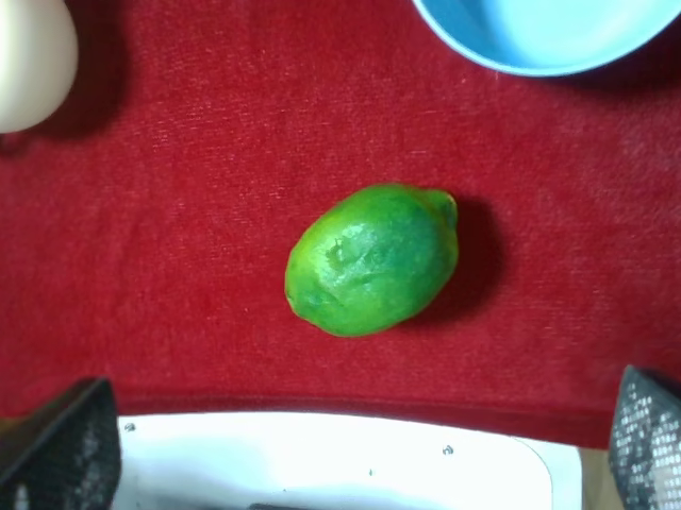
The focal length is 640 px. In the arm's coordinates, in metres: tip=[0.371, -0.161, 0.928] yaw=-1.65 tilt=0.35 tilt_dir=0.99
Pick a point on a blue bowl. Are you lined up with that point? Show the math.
Blue bowl: at (526, 37)
Spot straight below the gripper: (477, 230)
Error right in the picture ≈ 0.017 m
Error up in the picture ≈ 0.089 m
Picture right, in the arm's axes = (cos(yaw), sin(yaw)) = (cos(-1.65), sin(-1.65)) = (-0.079, -0.997)
Picture up, in the arm's axes = (-sin(yaw), cos(yaw)) = (0.997, -0.079)
Move = error right · picture right + error up · picture up = 0.017 · (-0.079, -0.997) + 0.089 · (0.997, -0.079) = (0.087, -0.024) m
New position = tip + move = (0.371, -0.161) + (0.087, -0.024) = (0.458, -0.185) m
Distance to move = √(0.087² + (-0.024)²) = 0.090 m
Lined up (within 0.02 m)? 0.090 ≥ 0.02, so no
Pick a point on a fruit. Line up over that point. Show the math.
Fruit: at (372, 262)
Spot straight below the gripper: (477, 230)
Error right in the picture ≈ -0.036 m
Error up in the picture ≈ -0.004 m
Picture right, in the arm's axes = (cos(yaw), sin(yaw)) = (cos(-1.65), sin(-1.65)) = (-0.079, -0.997)
Picture up, in the arm's axes = (-sin(yaw), cos(yaw)) = (0.997, -0.079)
Move = error right · picture right + error up · picture up = -0.036 · (-0.079, -0.997) + (-0.004) · (0.997, -0.079) = (-0.001, 0.036) m
New position = tip + move = (0.371, -0.161) + (-0.001, 0.036) = (0.370, -0.125) m
Distance to move = √((-0.001)² + 0.036²) = 0.036 m
Lined up before moving (within 0.02 m)? 0.036 ≥ 0.02, so no
